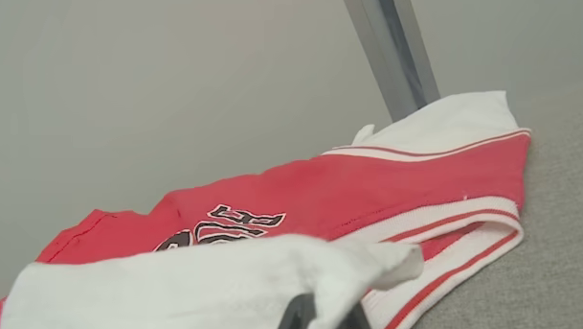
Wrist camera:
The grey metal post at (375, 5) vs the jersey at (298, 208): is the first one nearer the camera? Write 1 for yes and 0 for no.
0

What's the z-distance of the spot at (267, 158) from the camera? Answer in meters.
0.698 meters

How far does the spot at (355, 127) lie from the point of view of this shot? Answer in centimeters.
64.8 centimeters

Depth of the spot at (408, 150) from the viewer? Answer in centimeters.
29.2 centimeters

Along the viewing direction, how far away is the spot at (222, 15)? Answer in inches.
24.4 inches

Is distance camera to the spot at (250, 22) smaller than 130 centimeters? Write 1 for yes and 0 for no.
1

